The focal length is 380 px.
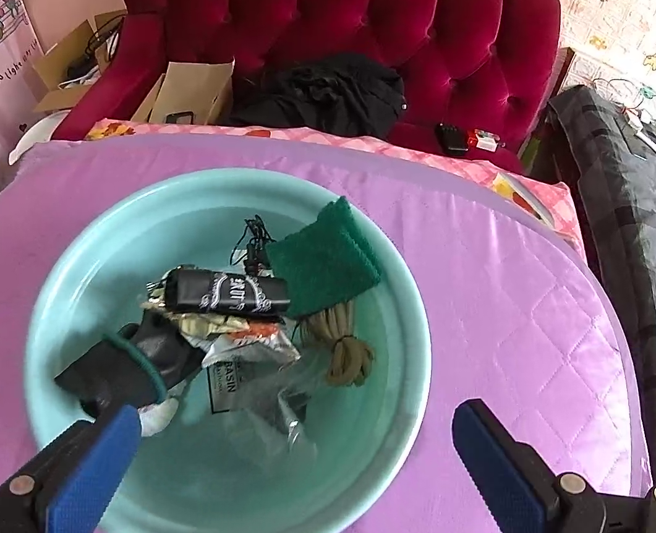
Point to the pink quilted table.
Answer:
(522, 358)

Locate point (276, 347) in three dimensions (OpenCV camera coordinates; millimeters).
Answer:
(-33, 53, 243)

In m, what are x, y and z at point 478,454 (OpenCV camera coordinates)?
(0.043, 0.051, 0.091)

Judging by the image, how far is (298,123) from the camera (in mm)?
797

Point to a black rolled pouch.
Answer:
(229, 290)

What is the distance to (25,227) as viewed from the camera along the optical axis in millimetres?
339

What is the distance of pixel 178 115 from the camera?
2.966ft

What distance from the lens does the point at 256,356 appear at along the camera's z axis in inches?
10.04

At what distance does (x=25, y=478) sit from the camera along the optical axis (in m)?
0.054

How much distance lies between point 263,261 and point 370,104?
0.678 meters

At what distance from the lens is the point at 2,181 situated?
36.7 cm

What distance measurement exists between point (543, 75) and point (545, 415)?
3.153ft

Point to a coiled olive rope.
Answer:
(344, 345)

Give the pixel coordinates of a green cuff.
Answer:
(145, 361)

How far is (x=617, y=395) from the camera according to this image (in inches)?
10.93

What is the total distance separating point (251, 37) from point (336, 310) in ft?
3.030

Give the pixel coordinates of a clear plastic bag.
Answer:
(276, 414)

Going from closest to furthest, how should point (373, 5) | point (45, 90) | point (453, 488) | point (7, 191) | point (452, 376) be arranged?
point (453, 488) < point (452, 376) < point (7, 191) < point (373, 5) < point (45, 90)

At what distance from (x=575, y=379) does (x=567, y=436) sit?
0.055m

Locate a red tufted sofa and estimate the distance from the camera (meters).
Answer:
[344,5], 0.807 meters

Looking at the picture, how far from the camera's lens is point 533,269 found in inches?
13.68

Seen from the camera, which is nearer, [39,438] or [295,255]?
[39,438]

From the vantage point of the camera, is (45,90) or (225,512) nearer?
(225,512)
